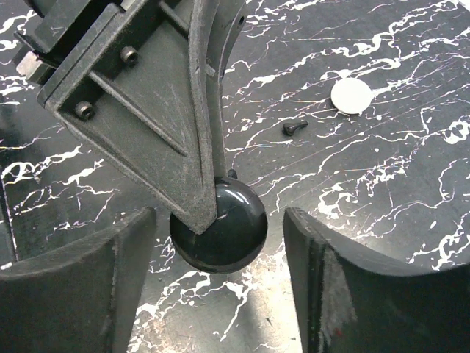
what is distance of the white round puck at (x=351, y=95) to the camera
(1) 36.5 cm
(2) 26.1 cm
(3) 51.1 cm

(1) 36.5 cm

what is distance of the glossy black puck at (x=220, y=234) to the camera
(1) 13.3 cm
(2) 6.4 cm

(1) 13.3 cm

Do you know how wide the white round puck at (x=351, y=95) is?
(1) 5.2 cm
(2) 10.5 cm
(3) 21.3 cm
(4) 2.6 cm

(1) 5.2 cm

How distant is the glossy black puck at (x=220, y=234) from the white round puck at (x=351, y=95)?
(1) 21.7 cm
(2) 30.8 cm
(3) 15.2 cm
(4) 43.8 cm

(2) 30.8 cm

